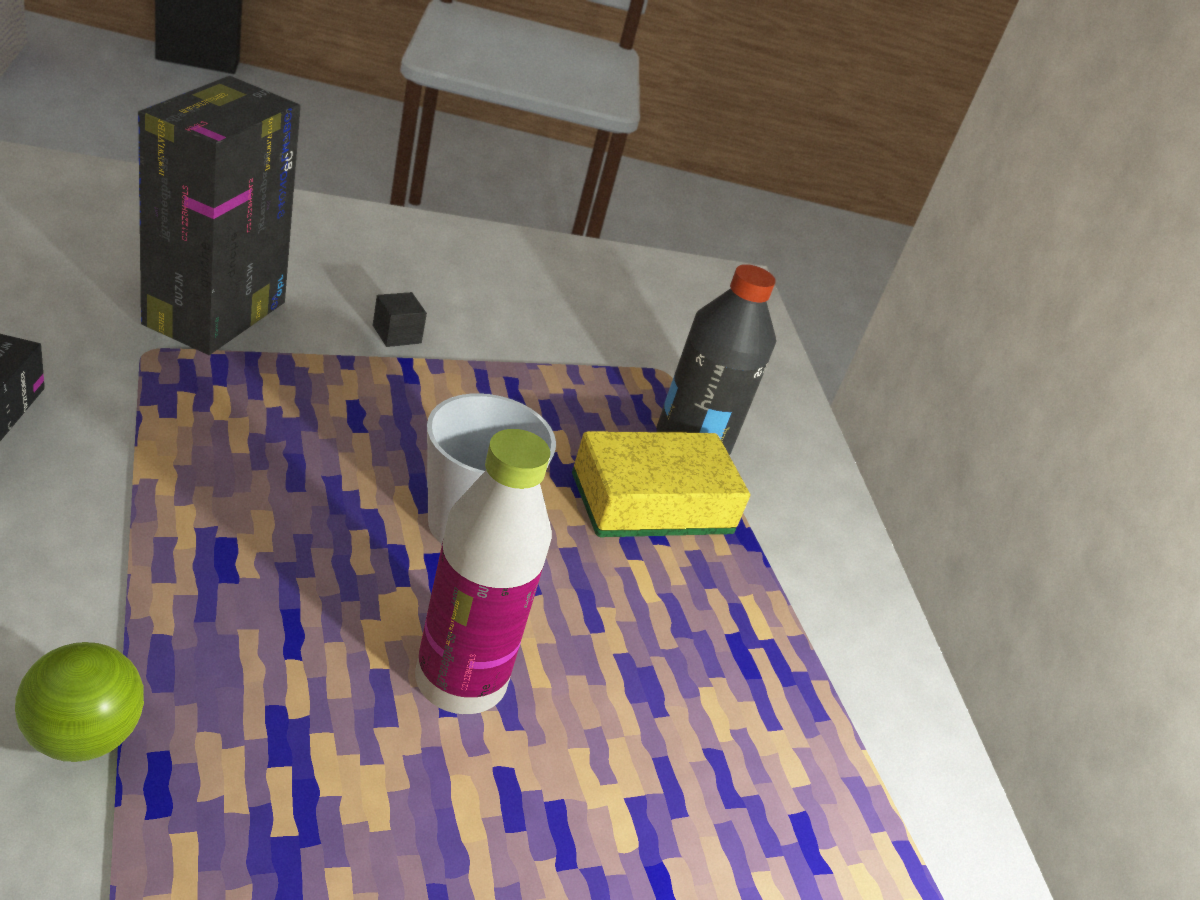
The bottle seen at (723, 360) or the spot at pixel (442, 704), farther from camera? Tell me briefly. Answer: the bottle seen at (723, 360)
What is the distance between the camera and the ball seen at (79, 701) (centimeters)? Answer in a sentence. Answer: Its depth is about 51.1 centimeters.
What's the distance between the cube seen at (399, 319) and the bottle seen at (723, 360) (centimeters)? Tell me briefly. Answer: Roughly 25.9 centimeters.
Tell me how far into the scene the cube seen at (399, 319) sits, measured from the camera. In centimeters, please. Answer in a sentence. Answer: It's 86.7 centimeters away.
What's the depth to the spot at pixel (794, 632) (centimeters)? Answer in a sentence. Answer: It's about 73.6 centimeters away.
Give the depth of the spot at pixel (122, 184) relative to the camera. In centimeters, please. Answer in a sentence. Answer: Its depth is about 97.2 centimeters.
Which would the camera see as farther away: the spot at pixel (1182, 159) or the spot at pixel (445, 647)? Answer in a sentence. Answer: The spot at pixel (1182, 159) is deeper.
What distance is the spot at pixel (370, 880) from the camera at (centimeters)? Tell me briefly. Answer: Looks like 53.2 centimeters.
